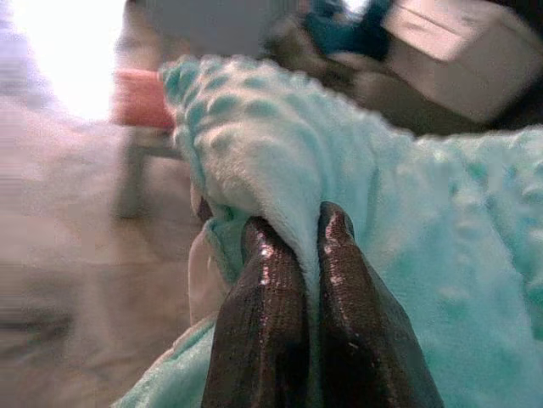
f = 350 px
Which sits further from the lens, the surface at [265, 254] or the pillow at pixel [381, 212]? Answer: The pillow at pixel [381, 212] is deeper.
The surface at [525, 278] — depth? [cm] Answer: 12.5 cm or so.
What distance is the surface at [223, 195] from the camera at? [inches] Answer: 3.9 in, roughly.
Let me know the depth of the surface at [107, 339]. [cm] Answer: Looks like 86.3 cm.
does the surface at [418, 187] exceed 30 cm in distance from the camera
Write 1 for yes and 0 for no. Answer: 0
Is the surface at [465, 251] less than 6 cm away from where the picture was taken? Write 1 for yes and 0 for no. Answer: 0
